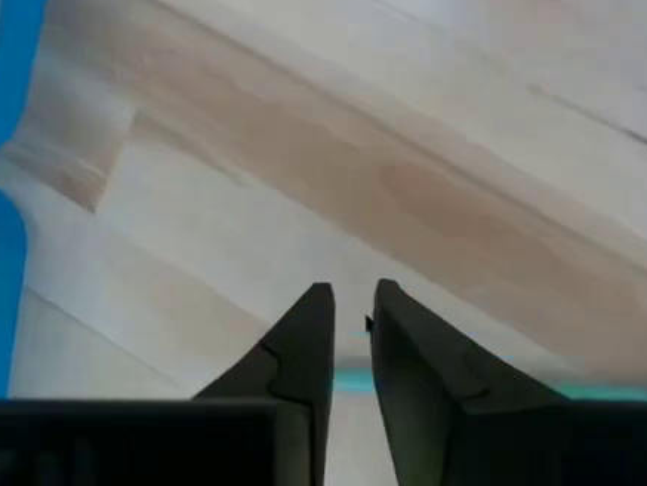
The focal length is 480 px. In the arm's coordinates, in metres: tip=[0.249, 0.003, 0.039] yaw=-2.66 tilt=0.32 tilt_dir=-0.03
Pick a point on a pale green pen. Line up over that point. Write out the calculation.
Pale green pen: pixel (348, 384)
Spot straight below the gripper: (378, 253)
Offset right in the picture ≈ -0.009 m
Offset up in the picture ≈ -0.047 m
Picture right, in the arm's axes = (cos(yaw), sin(yaw)) = (cos(-2.66), sin(-2.66)) = (-0.886, -0.463)
Picture up, in the arm's axes = (-sin(yaw), cos(yaw)) = (0.463, -0.886)
Move = offset right * picture right + offset up * picture up = -0.009 * (-0.886, -0.463) + (-0.047) * (0.463, -0.886) = (-0.014, 0.046) m
Goal = tip + move = (0.249, 0.003) + (-0.014, 0.046) = (0.235, 0.049) m
Distance to move = sqrt((-0.014)^2 + 0.046^2) = 0.048 m
Already lined up (within 0.02 m)? 0.048 >= 0.02, so no
